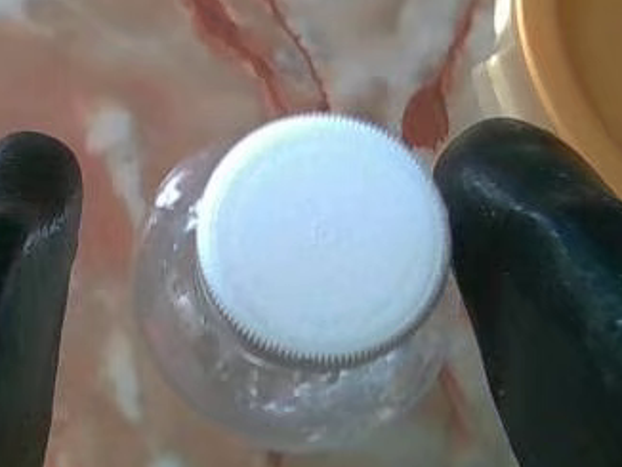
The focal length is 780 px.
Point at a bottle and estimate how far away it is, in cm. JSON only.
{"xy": [294, 250], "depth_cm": 8.2}
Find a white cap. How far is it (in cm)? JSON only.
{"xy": [321, 214], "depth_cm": 8.3}
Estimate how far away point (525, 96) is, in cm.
17.5
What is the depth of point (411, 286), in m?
0.080
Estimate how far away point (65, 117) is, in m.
0.233
